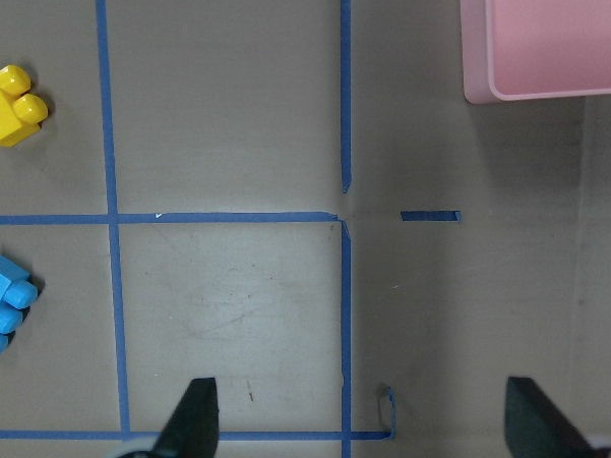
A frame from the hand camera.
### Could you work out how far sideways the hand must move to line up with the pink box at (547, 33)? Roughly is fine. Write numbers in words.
right by one hundred ninety-nine millimetres

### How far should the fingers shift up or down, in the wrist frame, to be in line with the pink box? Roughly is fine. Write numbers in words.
up by two hundred millimetres

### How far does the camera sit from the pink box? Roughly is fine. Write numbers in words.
four hundred fifty-eight millimetres

